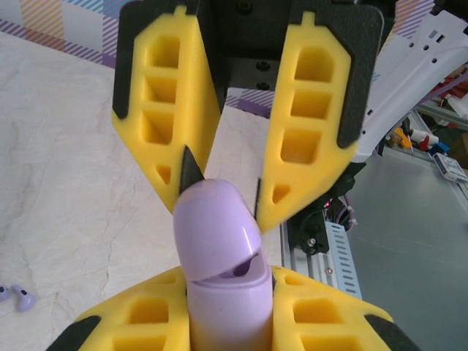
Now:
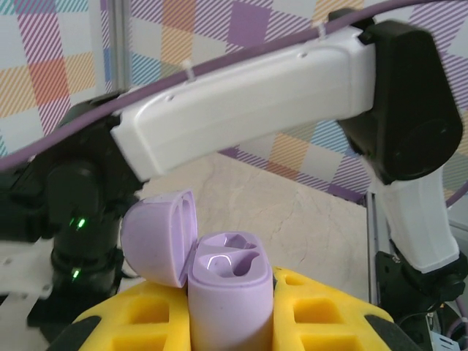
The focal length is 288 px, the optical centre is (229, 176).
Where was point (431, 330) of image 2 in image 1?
[325, 220]
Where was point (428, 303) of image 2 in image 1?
[325, 200]
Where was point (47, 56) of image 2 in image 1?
out of view
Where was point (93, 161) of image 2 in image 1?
out of view
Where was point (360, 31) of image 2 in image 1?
out of view
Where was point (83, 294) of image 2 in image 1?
out of view
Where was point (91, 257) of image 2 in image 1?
out of view
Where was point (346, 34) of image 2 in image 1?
out of view
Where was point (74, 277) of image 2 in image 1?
out of view
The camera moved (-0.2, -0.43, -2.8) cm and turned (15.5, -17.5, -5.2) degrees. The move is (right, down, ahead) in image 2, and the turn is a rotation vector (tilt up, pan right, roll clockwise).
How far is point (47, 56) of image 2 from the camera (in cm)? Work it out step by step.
Match in image 1: out of view, so can't triangulate
Depth ≈ 60.1 cm
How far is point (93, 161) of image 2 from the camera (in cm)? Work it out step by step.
Match in image 1: out of view, so can't triangulate
Depth ≈ 19.8 cm
